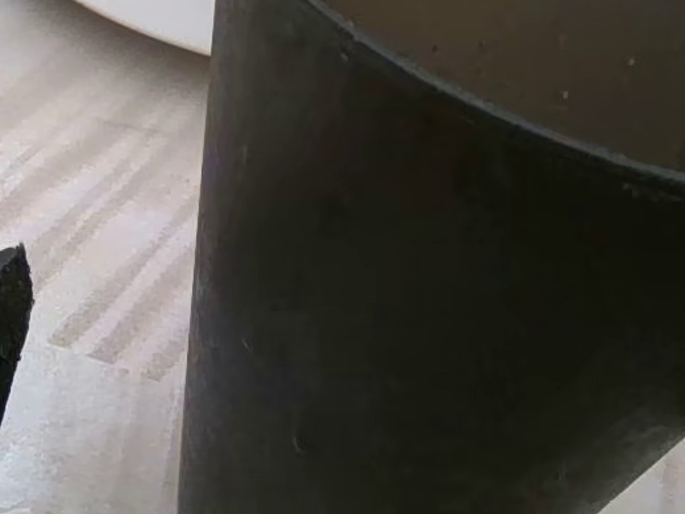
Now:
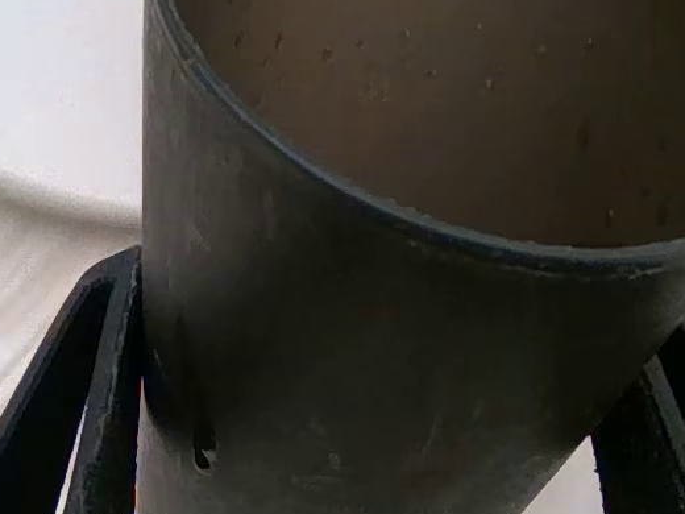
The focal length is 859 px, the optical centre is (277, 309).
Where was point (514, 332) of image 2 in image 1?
on the gripper
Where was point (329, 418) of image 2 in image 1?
on the gripper
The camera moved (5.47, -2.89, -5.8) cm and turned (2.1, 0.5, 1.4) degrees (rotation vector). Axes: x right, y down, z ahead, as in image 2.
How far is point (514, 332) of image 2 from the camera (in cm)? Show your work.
In image 1: it moves with the camera, so can't triangulate
Depth by eye ≈ 8.3 cm
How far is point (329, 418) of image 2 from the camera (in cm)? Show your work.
In image 1: it moves with the camera, so can't triangulate
Depth by eye ≈ 9.8 cm
